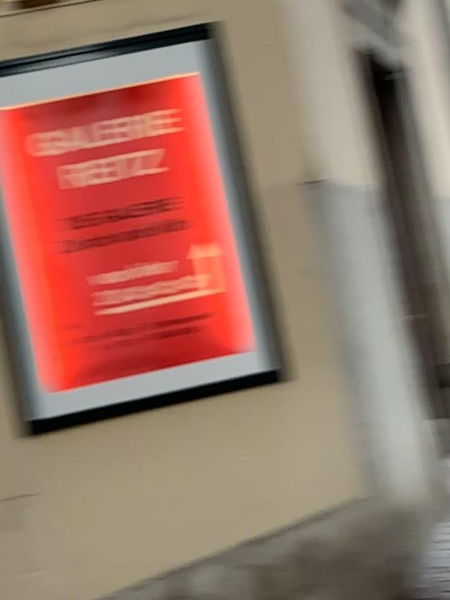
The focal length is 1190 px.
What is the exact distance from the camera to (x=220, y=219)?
469 cm

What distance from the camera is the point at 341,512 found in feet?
15.4

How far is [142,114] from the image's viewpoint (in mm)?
4742

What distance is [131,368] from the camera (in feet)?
15.6

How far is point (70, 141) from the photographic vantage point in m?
4.74

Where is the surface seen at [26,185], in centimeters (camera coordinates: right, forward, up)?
(-79, 474, 45)

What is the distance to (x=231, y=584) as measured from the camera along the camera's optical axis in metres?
4.65

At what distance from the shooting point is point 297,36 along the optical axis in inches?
184

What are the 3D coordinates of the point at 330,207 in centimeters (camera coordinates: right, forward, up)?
(42, 467, 36)

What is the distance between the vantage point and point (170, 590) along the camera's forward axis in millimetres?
4640

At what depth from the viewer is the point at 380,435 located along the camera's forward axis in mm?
4774
